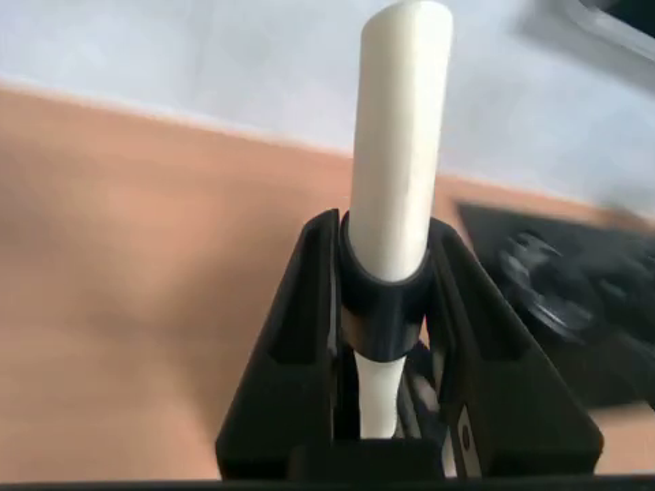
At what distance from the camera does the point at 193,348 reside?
1.665 feet

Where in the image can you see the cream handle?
(397,150)

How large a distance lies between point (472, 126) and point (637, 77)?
29.6 cm

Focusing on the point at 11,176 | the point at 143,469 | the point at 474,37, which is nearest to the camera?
the point at 143,469

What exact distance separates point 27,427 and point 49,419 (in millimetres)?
17

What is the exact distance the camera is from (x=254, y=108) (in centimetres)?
71.8

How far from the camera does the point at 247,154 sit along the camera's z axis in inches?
27.82

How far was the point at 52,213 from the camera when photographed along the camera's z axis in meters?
0.52

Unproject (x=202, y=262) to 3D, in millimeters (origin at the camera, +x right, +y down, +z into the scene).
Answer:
(-158, 21, 572)

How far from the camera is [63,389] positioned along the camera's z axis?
1.420ft

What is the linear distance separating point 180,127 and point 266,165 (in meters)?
0.14

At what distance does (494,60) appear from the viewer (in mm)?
711

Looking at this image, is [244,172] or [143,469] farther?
[244,172]

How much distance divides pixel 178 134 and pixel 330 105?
0.25 m

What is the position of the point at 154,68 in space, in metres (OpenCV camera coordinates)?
(-0.241, -0.248, 0.631)

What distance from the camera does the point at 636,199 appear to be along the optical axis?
91.2 centimetres

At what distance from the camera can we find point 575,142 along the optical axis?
0.89 meters

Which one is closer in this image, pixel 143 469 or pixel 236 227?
pixel 143 469
